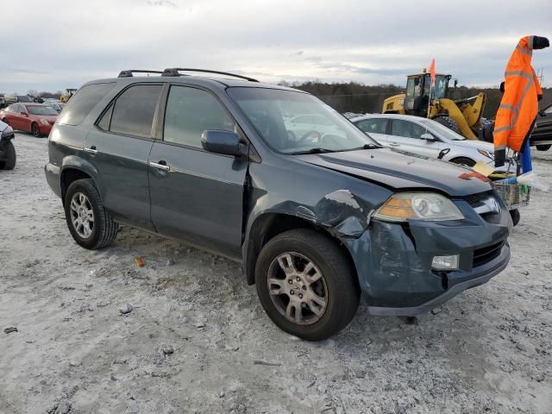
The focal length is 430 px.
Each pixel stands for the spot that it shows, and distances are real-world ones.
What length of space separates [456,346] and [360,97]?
146ft

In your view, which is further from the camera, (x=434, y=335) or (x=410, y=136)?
(x=410, y=136)

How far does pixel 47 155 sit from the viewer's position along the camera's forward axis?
1220cm

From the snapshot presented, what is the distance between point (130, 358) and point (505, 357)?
2491 millimetres

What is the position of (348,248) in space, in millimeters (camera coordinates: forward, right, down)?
(2646, 445, 258)

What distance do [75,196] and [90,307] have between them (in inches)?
62.6

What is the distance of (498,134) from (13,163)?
31.3ft

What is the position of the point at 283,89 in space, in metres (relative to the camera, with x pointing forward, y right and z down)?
(4.08, 0.07, -1.12)

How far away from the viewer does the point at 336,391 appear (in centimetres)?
251

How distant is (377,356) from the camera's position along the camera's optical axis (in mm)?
2885

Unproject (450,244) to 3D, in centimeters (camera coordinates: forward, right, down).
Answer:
(256, 104, 22)

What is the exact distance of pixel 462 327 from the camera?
129 inches

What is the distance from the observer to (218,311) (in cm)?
340

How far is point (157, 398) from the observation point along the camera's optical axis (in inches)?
95.0

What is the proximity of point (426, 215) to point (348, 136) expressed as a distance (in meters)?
1.51

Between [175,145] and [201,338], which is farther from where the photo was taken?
[175,145]

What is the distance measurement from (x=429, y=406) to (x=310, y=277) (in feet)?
3.31

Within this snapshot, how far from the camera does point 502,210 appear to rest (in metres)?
3.11

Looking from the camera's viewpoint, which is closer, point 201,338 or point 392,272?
point 392,272

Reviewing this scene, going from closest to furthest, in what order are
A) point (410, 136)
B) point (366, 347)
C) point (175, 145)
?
point (366, 347), point (175, 145), point (410, 136)

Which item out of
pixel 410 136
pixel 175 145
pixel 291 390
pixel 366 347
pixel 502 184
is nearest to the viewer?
pixel 291 390

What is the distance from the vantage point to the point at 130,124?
4043 millimetres

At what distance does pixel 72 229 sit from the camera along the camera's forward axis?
4684 millimetres
